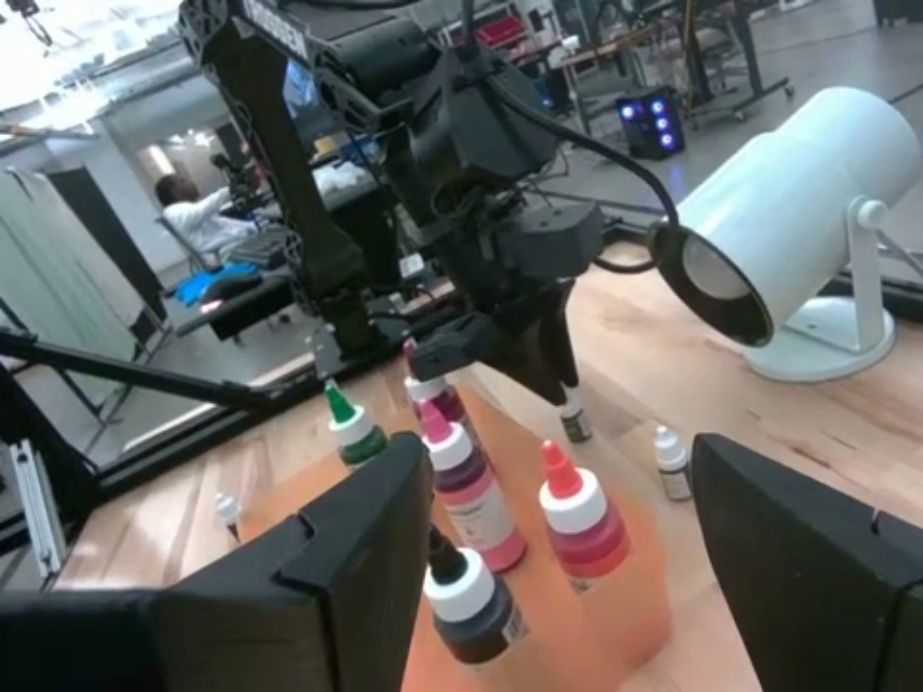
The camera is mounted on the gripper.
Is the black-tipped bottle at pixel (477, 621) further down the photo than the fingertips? Yes
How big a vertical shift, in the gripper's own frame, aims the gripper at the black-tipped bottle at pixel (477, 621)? 136 millimeters down
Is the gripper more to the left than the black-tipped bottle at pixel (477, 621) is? No
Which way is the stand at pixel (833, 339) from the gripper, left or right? Right
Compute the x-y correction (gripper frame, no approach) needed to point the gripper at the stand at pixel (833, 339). 223 millimeters right, 91 millimeters down
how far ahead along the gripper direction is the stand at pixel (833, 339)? 320 millimeters
